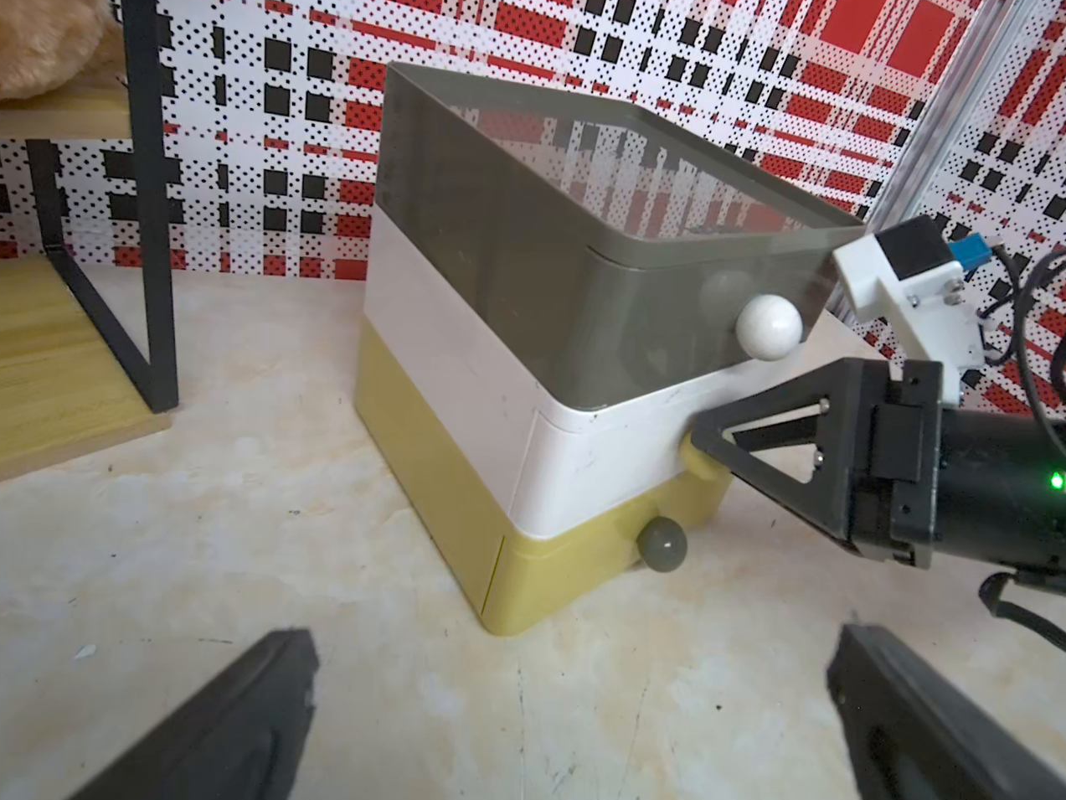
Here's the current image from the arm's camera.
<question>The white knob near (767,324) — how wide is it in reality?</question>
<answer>0.028 metres.</answer>
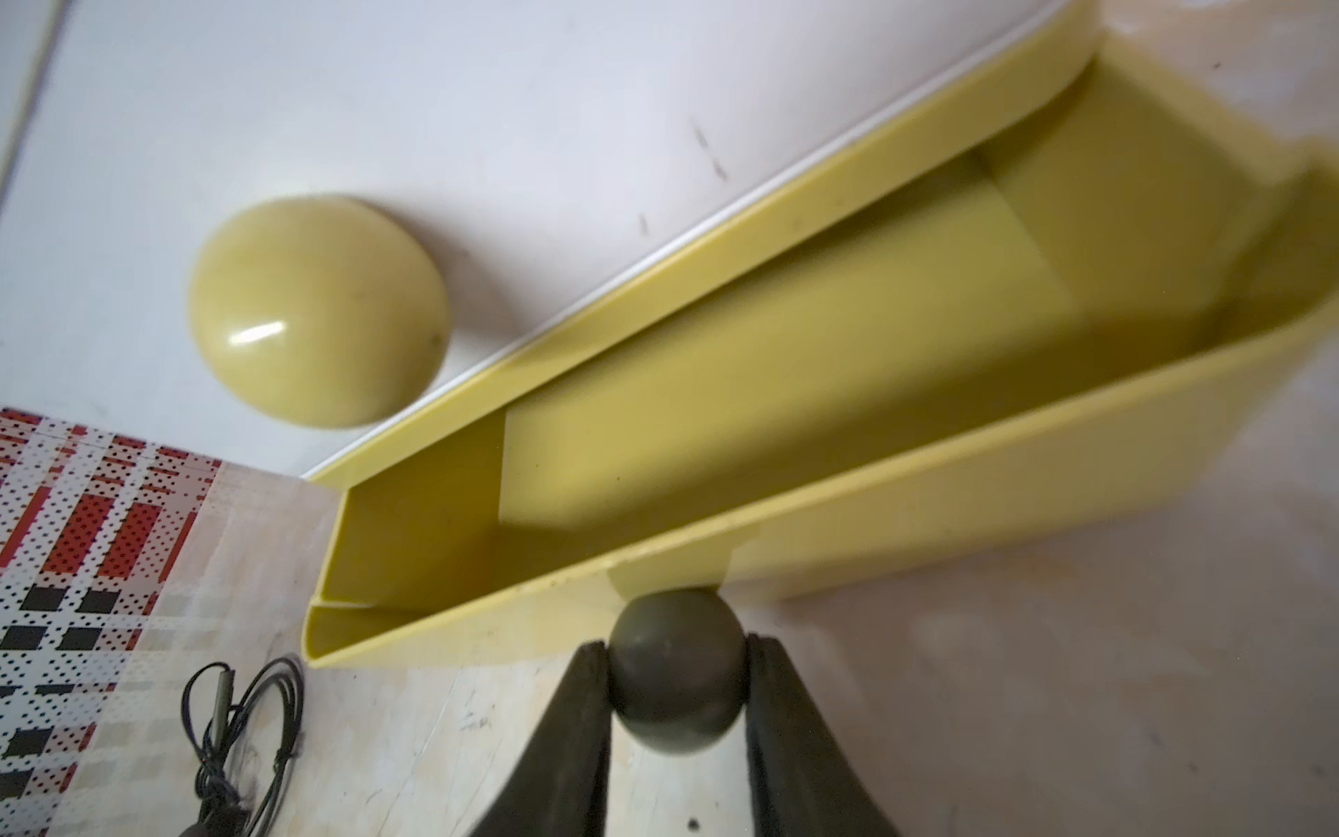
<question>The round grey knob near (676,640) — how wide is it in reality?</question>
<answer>0.025 metres.</answer>
